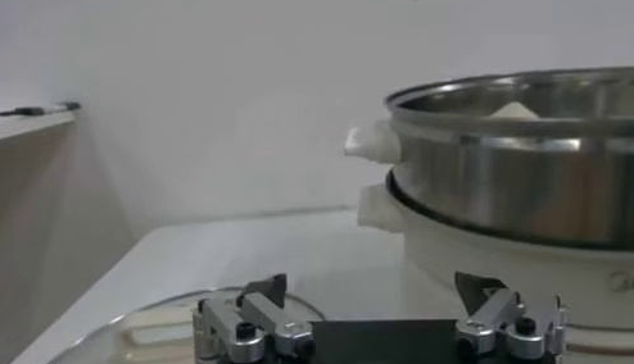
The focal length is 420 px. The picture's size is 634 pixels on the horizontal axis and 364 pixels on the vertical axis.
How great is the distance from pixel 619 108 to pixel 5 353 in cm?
118.1

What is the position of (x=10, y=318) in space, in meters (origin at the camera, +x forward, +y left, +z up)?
(0.906, 0.626, -0.280)

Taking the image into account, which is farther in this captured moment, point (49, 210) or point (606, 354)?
point (49, 210)

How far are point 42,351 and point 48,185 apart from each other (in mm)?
421

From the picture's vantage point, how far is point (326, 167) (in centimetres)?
73.6

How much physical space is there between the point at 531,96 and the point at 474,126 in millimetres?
234

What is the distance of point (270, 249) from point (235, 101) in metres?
0.256

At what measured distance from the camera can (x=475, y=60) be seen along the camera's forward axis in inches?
25.78

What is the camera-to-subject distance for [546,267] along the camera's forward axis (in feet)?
0.797

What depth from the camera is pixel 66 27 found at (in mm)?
713

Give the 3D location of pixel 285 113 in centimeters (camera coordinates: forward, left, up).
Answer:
(71.6, 5.1, 11.4)

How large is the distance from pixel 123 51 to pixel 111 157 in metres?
0.185

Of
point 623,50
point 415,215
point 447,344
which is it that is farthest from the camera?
point 623,50

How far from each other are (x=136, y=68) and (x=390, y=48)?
418mm

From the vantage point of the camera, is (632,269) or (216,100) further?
(216,100)

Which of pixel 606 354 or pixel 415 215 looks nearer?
pixel 606 354

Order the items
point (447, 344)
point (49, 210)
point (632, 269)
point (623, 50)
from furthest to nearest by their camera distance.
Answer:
point (49, 210) → point (623, 50) → point (632, 269) → point (447, 344)

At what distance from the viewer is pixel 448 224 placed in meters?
0.279

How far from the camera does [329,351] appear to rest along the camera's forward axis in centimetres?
15.6

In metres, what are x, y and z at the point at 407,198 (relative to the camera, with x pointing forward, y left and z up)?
(0.328, -0.071, -0.013)

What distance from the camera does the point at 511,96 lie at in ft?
1.455

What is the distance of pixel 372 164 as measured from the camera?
28.55 inches

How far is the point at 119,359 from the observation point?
1.287 feet
